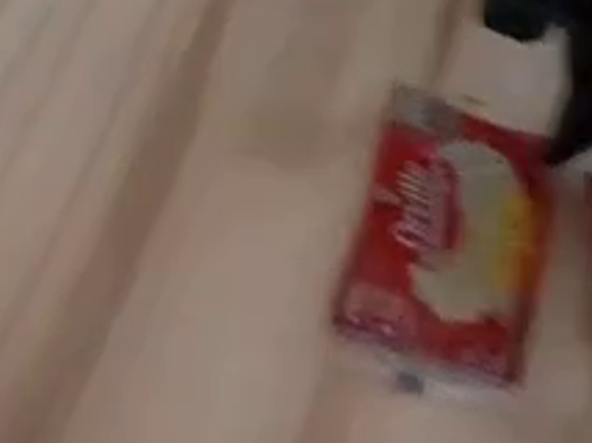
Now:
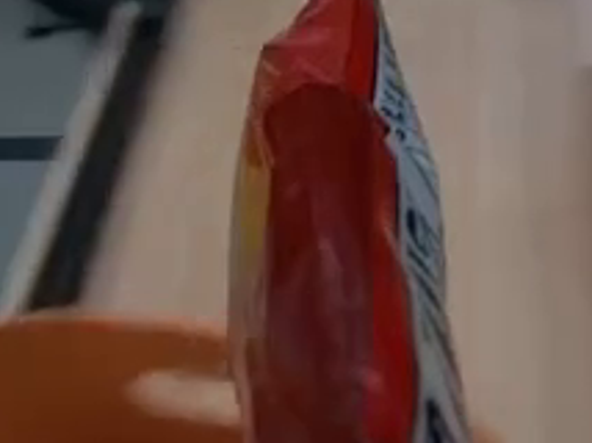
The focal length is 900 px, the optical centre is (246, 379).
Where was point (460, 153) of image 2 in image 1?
out of view
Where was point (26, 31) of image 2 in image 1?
out of view
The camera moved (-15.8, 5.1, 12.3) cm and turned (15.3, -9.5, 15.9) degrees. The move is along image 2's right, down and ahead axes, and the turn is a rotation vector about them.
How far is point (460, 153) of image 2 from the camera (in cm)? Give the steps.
Same point in image 1: out of view, so can't triangulate
Estimated depth ≈ 50.2 cm
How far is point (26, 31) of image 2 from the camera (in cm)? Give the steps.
Same point in image 1: out of view, so can't triangulate
Estimated depth ≈ 215.6 cm
